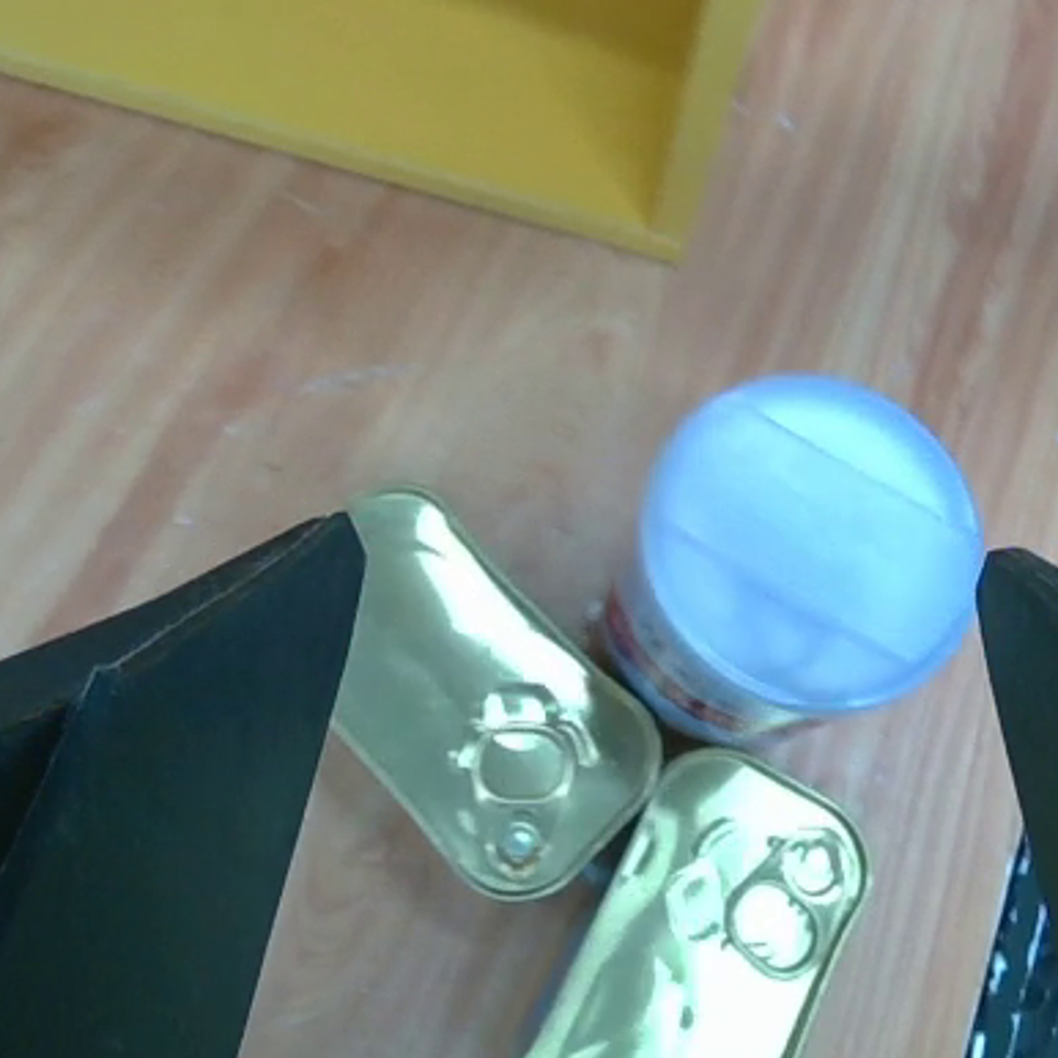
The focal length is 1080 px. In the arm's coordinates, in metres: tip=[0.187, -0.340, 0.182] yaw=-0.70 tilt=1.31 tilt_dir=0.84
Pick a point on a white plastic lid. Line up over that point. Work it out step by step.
White plastic lid: at (809, 516)
Where the gripper would land: (613, 705)
Error right in the picture ≈ 0.031 m
Error up in the picture ≈ 0.024 m
Picture right, in the arm's axes = (cos(yaw), sin(yaw)) = (cos(-0.70), sin(-0.70)) = (0.765, -0.644)
Picture up, in the arm's axes = (-sin(yaw), cos(yaw)) = (0.644, 0.765)
Move = error right × picture right + error up × picture up = 0.031 × (0.765, -0.644) + 0.024 × (0.644, 0.765) = (0.039, -0.002) m
Target = tip + move = (0.187, -0.340) + (0.039, -0.002) = (0.226, -0.342) m
Distance to move = √(0.039² + (-0.002)²) = 0.039 m
Already lined up (within 0.02 m)? 0.039 ≥ 0.02, so no
